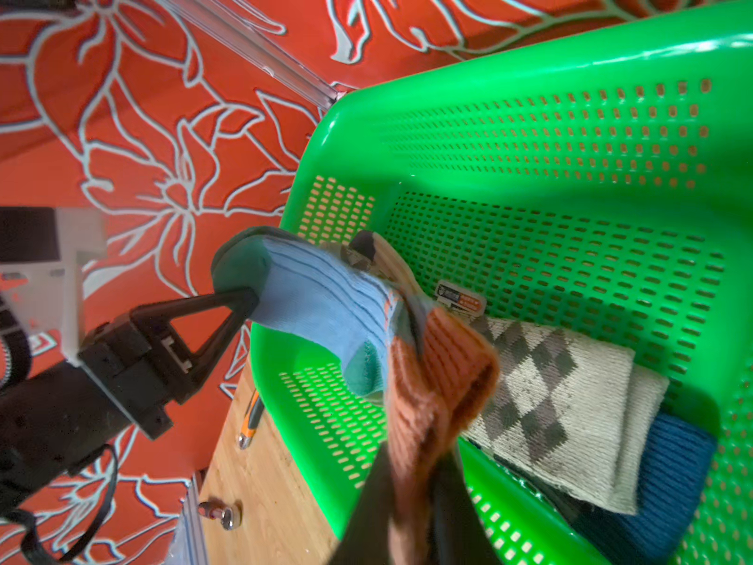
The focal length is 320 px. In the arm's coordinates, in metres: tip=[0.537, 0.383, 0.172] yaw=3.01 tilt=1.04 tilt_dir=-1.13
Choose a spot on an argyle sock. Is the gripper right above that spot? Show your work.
Argyle sock: pixel (549, 386)
Where the gripper would land: (560, 432)
Offset right in the image ~ -0.003 m
Offset up in the image ~ 0.023 m
Image right, in the arm's axes = (cos(yaw), sin(yaw)) = (cos(3.01), sin(3.01)) = (-0.991, 0.131)
Image up, in the arm's axes = (-sin(yaw), cos(yaw)) = (-0.131, -0.991)
Move = offset right * image right + offset up * image up = -0.003 * (-0.991, 0.131) + 0.023 * (-0.131, -0.991) = (0.000, -0.023) m
New position = tip + move = (0.537, 0.383) + (0.000, -0.023) = (0.537, 0.360) m
Length of the move = sqrt(0.000**2 + (-0.023)**2) = 0.023 m
Lined up (within 0.02 m)? 0.023 >= 0.02, so no
